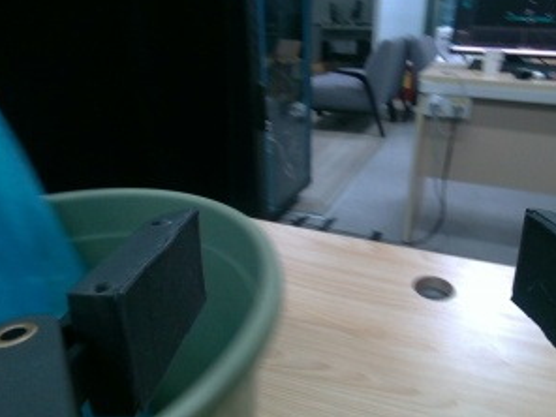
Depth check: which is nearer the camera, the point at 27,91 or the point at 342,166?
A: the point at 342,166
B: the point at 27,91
B
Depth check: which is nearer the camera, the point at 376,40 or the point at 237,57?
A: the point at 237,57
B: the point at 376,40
A
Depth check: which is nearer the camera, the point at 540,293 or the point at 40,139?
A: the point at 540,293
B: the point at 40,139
A
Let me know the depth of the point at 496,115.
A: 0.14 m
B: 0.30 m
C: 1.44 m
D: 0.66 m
C
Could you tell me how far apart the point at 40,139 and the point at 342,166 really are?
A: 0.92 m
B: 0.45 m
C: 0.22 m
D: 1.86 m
D
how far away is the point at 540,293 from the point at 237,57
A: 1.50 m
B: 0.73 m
A
